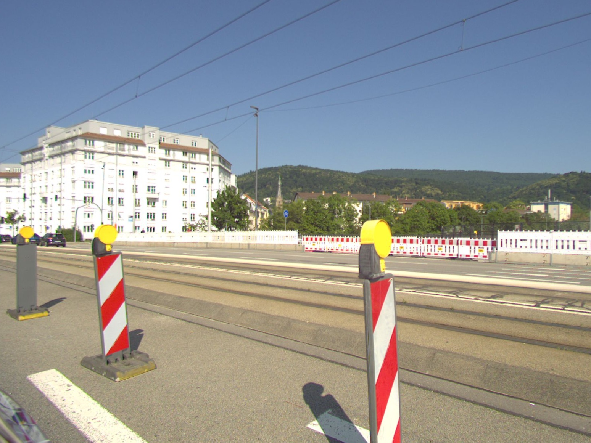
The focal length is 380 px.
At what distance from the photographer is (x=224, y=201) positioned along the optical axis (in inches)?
2887

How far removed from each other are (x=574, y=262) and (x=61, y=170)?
88036mm

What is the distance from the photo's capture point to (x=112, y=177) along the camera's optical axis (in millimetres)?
78949

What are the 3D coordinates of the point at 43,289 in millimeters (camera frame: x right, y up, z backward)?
(-6018, -1574, -9419)

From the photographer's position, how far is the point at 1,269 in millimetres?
14399

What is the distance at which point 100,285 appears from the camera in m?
9.19

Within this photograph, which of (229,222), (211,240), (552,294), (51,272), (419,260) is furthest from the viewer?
(229,222)

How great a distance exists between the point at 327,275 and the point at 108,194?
3090 inches

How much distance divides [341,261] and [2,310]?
13.2 meters

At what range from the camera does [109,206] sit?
78.6 metres

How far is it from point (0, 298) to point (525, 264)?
59.5 ft

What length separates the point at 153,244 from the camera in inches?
1643

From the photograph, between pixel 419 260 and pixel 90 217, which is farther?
pixel 90 217

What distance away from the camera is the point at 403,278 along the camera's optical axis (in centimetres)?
940

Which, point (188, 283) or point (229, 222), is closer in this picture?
point (188, 283)

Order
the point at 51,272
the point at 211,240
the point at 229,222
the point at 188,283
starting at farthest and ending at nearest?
1. the point at 229,222
2. the point at 211,240
3. the point at 51,272
4. the point at 188,283

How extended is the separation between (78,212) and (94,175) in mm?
7594

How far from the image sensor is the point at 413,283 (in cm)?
876

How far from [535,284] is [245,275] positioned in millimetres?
6945

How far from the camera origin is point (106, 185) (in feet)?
257

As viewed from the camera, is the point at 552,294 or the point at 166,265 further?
the point at 166,265

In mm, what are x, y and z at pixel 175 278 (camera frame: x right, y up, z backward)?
(-3069, -1419, -9957)

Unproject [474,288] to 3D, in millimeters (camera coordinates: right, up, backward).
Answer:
(3749, -1373, -7797)
